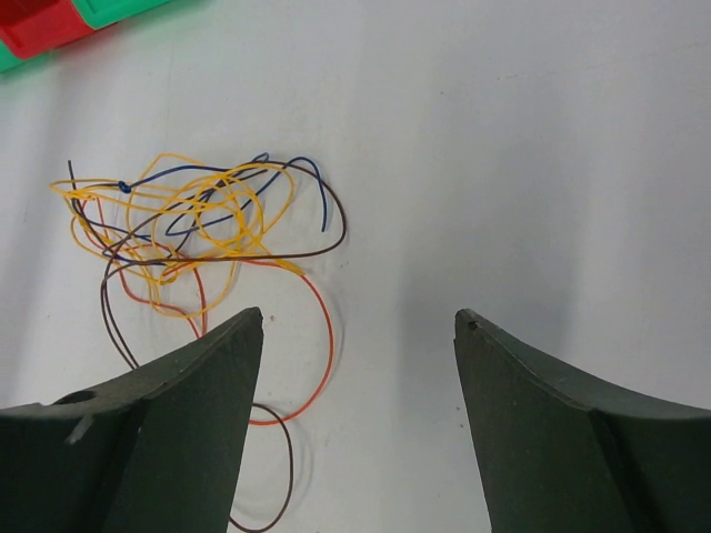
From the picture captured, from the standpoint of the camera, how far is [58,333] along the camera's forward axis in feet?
1.247

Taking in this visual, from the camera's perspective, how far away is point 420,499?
0.218m

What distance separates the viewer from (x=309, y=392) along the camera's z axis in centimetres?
25.6

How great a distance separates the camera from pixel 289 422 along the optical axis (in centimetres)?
25.9

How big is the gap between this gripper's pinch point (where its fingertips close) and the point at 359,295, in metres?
0.100

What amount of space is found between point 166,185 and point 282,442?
8.51 inches

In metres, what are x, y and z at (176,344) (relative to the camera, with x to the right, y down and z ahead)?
(-0.133, 0.054, 0.311)

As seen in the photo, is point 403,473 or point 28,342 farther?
point 28,342

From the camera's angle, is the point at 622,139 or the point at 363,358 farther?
the point at 363,358

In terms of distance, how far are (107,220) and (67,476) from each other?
0.369 m

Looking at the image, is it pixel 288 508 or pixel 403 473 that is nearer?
pixel 403 473

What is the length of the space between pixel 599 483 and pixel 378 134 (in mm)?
228

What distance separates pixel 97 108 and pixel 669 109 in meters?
0.446

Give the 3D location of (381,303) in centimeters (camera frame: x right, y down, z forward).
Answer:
(1.2, 1.9, 24.3)

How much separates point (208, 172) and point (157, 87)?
111mm

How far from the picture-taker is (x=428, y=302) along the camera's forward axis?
0.231 m

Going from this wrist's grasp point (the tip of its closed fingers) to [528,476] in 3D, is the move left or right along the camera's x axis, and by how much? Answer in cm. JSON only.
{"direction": "right", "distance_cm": 3.4}

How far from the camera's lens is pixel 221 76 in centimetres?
33.0

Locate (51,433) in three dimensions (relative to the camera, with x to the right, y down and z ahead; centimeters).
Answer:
(-3.5, 1.9, 4.9)

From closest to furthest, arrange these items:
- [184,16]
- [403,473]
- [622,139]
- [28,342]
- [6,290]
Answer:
1. [622,139]
2. [403,473]
3. [184,16]
4. [28,342]
5. [6,290]

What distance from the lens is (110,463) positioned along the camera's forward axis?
6.1 cm

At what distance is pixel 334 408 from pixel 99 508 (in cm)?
19.1

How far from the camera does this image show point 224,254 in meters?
0.297

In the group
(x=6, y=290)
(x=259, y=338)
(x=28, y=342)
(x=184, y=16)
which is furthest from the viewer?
(x=6, y=290)

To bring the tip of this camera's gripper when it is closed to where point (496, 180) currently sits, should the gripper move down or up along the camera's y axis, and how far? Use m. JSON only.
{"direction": "up", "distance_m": 0.062}

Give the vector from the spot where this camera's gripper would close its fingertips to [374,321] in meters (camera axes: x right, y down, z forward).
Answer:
(0.009, 0.012, 0.093)

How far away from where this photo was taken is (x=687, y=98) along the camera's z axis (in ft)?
0.620
